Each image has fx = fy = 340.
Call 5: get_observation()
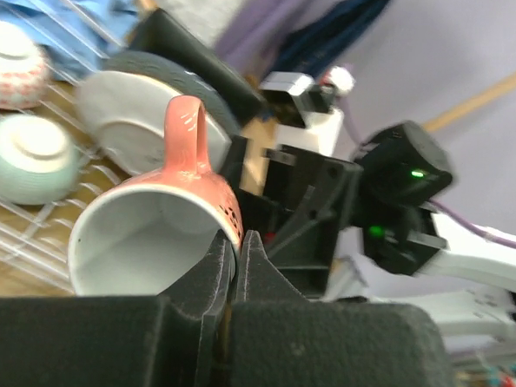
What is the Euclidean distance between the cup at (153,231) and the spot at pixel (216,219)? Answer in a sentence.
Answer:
The 3D distance between the cup at (153,231) and the spot at pixel (216,219) comes to 6.1 centimeters.
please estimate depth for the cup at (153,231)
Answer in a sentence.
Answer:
The camera is separated from the cup at (153,231) by 17.1 centimeters.
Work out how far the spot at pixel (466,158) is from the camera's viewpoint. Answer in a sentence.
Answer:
The spot at pixel (466,158) sits 68.9 centimeters from the camera.
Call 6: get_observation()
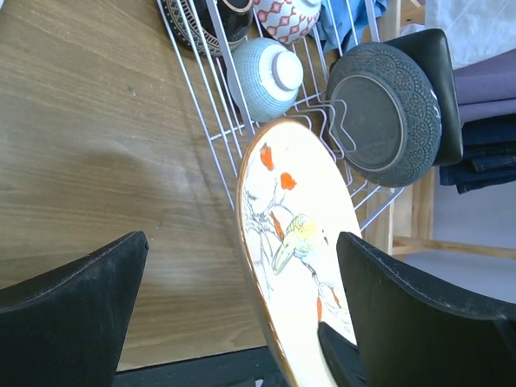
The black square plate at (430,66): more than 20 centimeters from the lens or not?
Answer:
yes
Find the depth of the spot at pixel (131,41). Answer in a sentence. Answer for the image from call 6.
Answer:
Seen from the camera, the spot at pixel (131,41) lies at a depth of 36.8 centimeters.
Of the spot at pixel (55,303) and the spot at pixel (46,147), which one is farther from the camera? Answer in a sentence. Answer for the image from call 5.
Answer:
As for the spot at pixel (46,147) and the spot at pixel (55,303), the farther away is the spot at pixel (46,147).
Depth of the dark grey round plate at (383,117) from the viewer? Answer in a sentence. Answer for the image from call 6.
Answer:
The dark grey round plate at (383,117) is at a depth of 46.0 centimeters.
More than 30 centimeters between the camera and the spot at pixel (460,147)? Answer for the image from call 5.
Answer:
yes
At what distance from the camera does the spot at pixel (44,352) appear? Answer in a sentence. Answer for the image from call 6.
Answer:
Measured from the camera, the spot at pixel (44,352) is 7.8 centimeters away.
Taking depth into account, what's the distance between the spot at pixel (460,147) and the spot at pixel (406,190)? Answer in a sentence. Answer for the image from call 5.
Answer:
Measured in 3D, the distance from the spot at pixel (460,147) to the spot at pixel (406,190) is 49.5 centimeters.
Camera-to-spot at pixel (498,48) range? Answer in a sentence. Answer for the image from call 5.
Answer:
The distance between the lens and the spot at pixel (498,48) is 61.1 centimeters.
